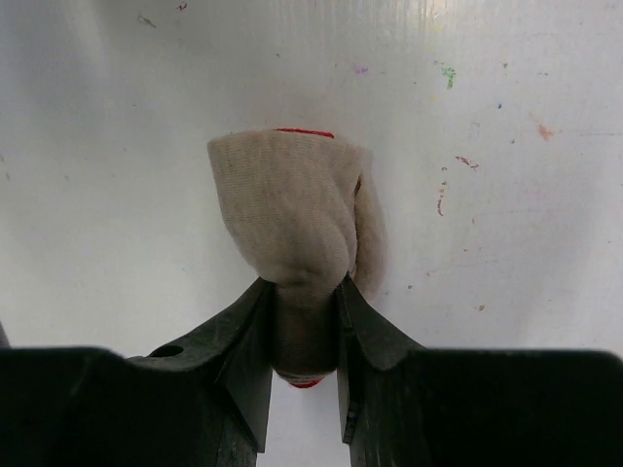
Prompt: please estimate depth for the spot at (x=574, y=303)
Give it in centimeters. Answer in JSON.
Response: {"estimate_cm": 15.4}

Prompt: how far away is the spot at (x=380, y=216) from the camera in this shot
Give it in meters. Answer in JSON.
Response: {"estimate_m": 0.150}

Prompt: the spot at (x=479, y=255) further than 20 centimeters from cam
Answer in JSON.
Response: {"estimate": false}

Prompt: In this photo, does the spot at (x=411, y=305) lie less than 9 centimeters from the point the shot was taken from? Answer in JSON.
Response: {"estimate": false}

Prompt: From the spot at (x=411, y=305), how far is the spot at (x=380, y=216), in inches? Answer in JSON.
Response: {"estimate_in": 1.7}

